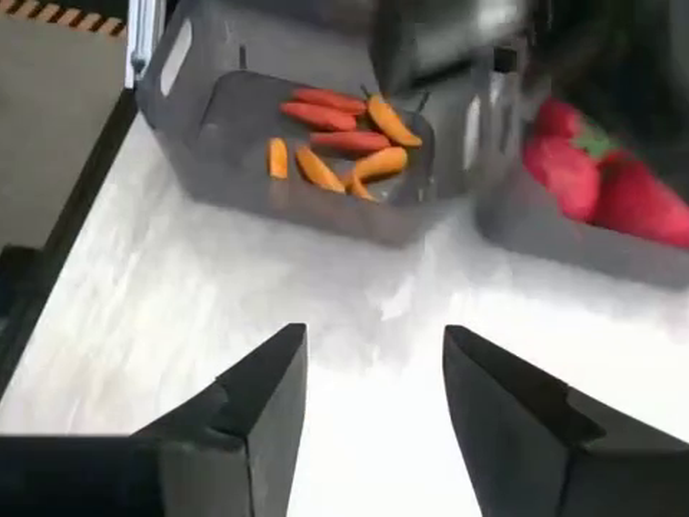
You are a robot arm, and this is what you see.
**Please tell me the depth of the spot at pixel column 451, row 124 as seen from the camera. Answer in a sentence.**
The distance from the camera to the spot at pixel column 451, row 124 comes out to 366 millimetres.

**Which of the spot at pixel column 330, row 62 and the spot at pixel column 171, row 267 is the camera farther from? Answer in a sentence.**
Between the spot at pixel column 330, row 62 and the spot at pixel column 171, row 267, the more distant from the lens is the spot at pixel column 330, row 62.

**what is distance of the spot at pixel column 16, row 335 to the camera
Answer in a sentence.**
Measured from the camera, the spot at pixel column 16, row 335 is 259 millimetres away.

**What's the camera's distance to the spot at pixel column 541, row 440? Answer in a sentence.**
Relative to the camera, the spot at pixel column 541, row 440 sits at a depth of 66 millimetres.

